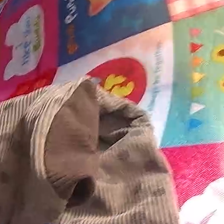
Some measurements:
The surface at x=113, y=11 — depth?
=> 467 mm
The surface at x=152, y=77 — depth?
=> 374 mm
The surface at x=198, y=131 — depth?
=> 279 mm
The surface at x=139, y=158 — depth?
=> 250 mm
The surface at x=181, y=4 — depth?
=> 400 mm
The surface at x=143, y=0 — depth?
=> 437 mm
